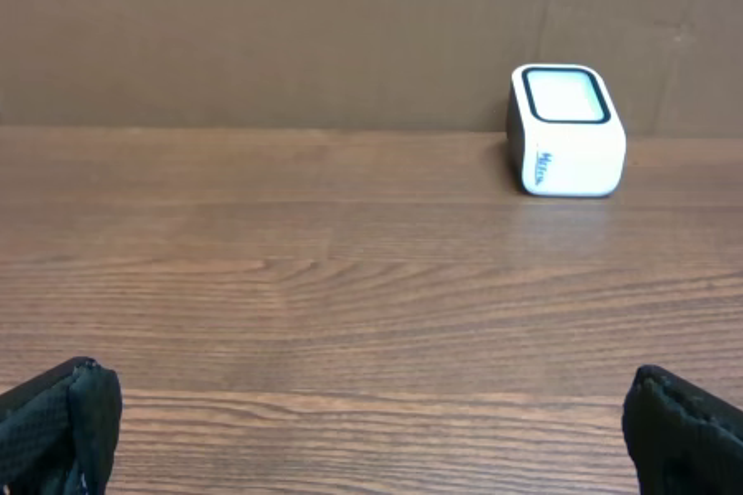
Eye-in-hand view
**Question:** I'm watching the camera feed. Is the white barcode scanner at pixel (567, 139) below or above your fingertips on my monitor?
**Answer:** above

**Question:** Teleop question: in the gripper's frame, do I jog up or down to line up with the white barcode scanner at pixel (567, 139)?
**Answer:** down

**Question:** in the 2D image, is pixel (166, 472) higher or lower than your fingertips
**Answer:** lower

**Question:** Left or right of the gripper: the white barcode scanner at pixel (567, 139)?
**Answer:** right

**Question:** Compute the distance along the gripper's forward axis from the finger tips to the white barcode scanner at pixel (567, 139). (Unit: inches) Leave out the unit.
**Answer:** 14.8

